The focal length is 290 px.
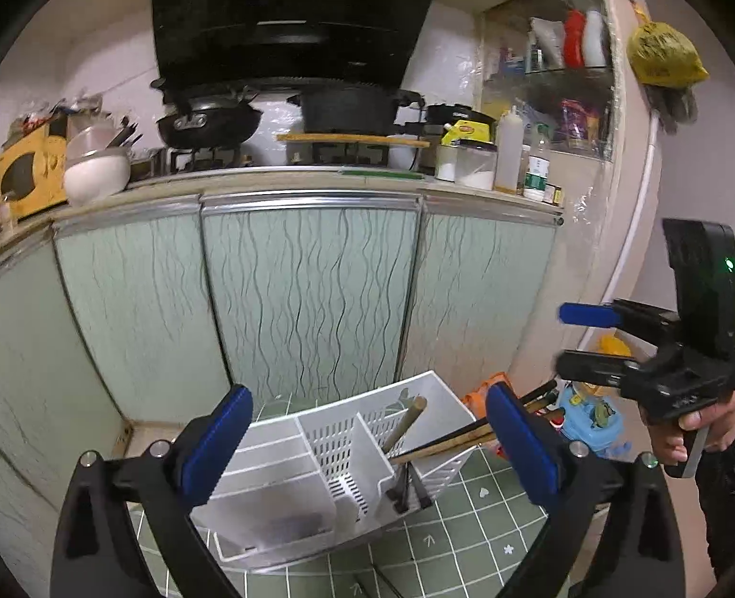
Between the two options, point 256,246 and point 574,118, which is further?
point 574,118

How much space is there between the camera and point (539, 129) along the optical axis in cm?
61.8

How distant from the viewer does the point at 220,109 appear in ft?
1.812

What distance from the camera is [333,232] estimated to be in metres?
0.583

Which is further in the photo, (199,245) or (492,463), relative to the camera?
(199,245)

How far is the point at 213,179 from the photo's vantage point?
489 mm

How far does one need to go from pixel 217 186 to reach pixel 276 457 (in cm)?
50.8

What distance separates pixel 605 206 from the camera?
1.686 feet

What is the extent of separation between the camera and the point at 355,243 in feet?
1.982

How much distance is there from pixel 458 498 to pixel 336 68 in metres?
1.211

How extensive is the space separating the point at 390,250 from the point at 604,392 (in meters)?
0.797

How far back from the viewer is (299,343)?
27.15 inches

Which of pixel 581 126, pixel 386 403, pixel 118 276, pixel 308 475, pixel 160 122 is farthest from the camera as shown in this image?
pixel 581 126

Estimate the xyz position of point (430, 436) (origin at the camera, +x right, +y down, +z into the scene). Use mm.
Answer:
(66, 143, 278)

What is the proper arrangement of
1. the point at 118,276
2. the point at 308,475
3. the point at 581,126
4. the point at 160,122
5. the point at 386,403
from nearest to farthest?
the point at 308,475 → the point at 386,403 → the point at 118,276 → the point at 160,122 → the point at 581,126

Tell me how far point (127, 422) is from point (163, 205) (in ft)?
2.512

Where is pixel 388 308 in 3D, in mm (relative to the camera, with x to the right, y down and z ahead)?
(51, 23, 696)

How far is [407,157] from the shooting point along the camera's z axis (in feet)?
3.367

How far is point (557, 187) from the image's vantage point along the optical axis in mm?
657

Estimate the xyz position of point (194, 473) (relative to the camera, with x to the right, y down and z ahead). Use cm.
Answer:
(-4.9, 4.8, 6.1)

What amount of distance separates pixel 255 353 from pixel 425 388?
1.711ft

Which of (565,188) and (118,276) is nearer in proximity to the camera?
(118,276)

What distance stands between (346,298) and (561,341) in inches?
24.75
